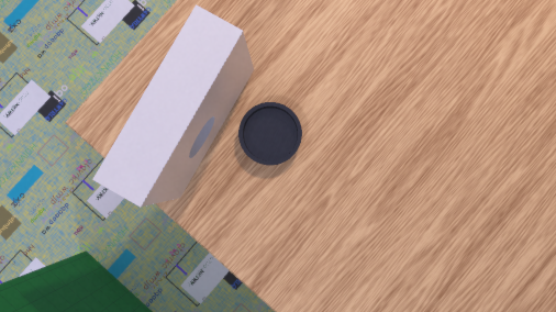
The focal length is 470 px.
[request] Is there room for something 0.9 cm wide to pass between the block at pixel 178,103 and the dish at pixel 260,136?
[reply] Yes.
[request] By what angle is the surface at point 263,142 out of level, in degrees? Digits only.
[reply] 0
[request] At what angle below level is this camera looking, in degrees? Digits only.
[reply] 88
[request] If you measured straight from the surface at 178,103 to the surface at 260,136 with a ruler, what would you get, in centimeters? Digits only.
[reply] 16.9
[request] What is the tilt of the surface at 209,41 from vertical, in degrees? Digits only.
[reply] 90
